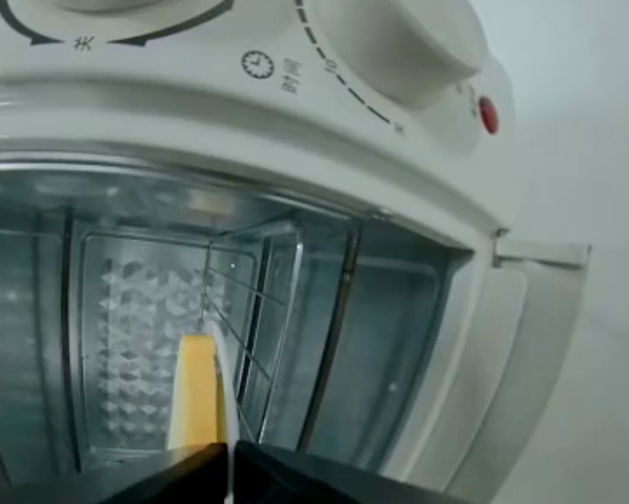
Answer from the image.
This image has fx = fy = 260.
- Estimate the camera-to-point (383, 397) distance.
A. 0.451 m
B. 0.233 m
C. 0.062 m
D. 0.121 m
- D. 0.121 m
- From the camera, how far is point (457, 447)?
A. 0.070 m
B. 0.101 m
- B. 0.101 m
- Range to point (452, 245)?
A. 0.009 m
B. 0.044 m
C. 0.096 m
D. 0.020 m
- C. 0.096 m
